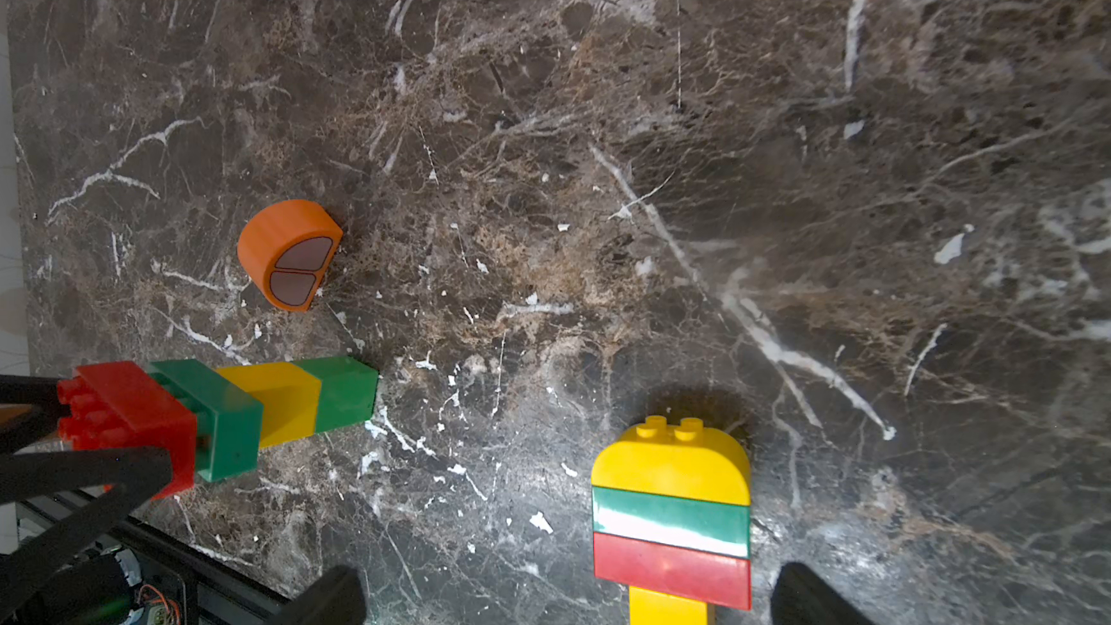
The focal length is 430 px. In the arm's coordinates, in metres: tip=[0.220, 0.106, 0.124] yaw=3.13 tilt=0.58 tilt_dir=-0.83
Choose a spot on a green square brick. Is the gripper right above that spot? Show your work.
Green square brick: pixel (226, 410)
Spot straight below the gripper: (658, 467)
Error right in the image ≈ -0.174 m
Error up in the image ≈ 0.018 m
Image right, in the arm's axes = (cos(yaw), sin(yaw)) = (cos(3.13), sin(3.13)) = (-1.000, 0.012)
Image up, in the arm's axes = (-sin(yaw), cos(yaw)) = (-0.012, -1.000)
Move = error right × image right + error up × image up = -0.174 × (-1.000, 0.012) + 0.018 × (-0.012, -1.000) = (0.174, -0.020) m
New position = tip + move = (0.220, 0.106) + (0.174, -0.020) = (0.394, 0.086) m
Distance to move = √(0.174² + (-0.020)²) = 0.175 m
Lined up (within 0.02 m)? 0.175 ≥ 0.02, so no
